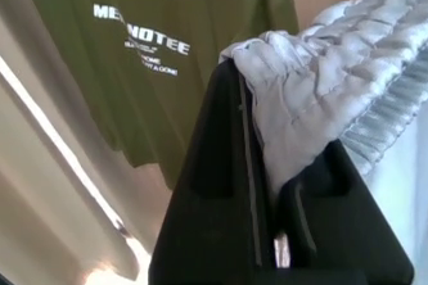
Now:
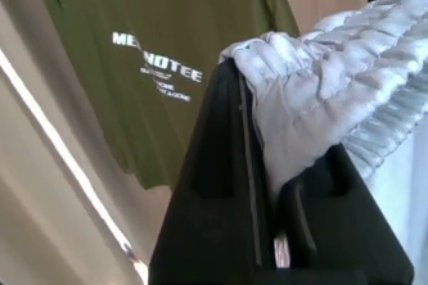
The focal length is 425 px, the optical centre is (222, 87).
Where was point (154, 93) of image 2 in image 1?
[140, 67]
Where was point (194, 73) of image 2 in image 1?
[181, 46]
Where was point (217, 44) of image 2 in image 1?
[205, 14]
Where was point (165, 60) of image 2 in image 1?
[150, 33]
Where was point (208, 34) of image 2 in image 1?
[194, 3]
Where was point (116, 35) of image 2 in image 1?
[97, 7]
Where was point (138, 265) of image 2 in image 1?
[130, 240]
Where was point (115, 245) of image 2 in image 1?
[105, 221]
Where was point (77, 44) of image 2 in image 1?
[58, 17]
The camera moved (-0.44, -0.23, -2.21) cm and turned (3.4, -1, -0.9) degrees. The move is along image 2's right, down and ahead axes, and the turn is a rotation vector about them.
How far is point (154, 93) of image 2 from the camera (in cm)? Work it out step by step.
In image 1: (140, 67)
Lens distortion: small
Without the rotation = (140, 67) rotated by (-3.4, 1, 0.9) degrees = (148, 91)
Shift in x = 148 - 154 = -6 px, too small to triangulate
Depth ≈ 57.4 cm
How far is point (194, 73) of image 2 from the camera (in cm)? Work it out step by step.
In image 1: (181, 46)
Lens distortion: small
Without the rotation = (181, 46) rotated by (-3.4, 1, 0.9) degrees = (189, 71)
Shift in x = 189 - 194 = -5 px, too small to triangulate
Depth ≈ 49.7 cm
